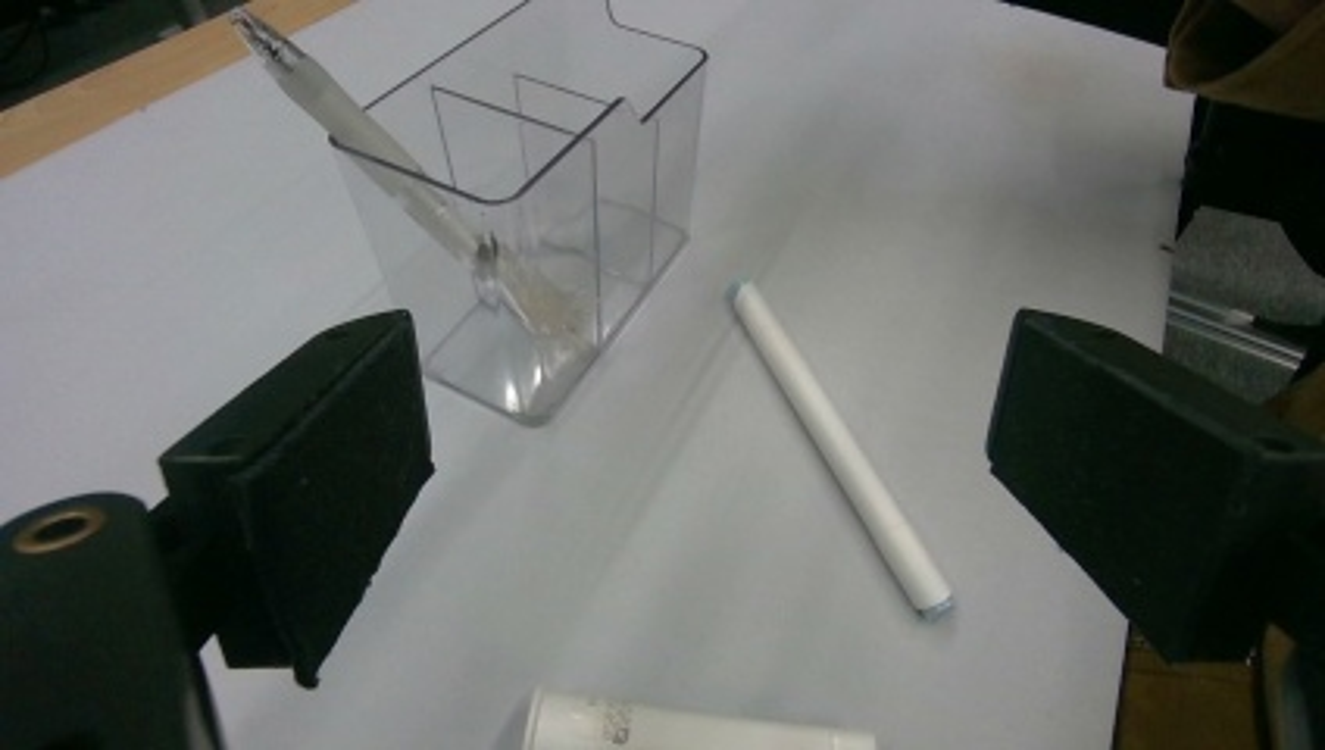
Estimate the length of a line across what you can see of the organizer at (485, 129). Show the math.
Physical span ≈ 11.7 cm
Edge pixels: (400, 85), (651, 282)
Apparent span = √((651 − 400)² + (282 − 85)²) = 319 px
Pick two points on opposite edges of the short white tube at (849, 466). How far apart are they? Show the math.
Physical span ≈ 14.6 cm
Edge pixels: (733, 285), (943, 614)
Apparent span = √((943 − 733)² + (614 − 285)²) = 390 px
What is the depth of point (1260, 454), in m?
0.061
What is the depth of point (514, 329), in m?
0.211
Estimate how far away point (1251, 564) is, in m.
0.065
